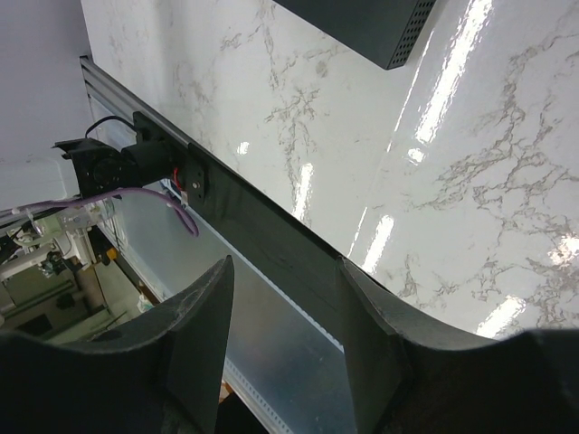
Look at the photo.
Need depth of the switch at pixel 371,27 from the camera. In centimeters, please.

Around 22.8 centimeters

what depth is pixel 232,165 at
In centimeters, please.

Around 45.6 centimeters

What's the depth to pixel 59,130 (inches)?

Around 28.4 inches

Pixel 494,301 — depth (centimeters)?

Around 27.5 centimeters

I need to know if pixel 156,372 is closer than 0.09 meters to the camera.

Yes

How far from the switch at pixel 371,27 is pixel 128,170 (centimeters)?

Around 37.5 centimeters

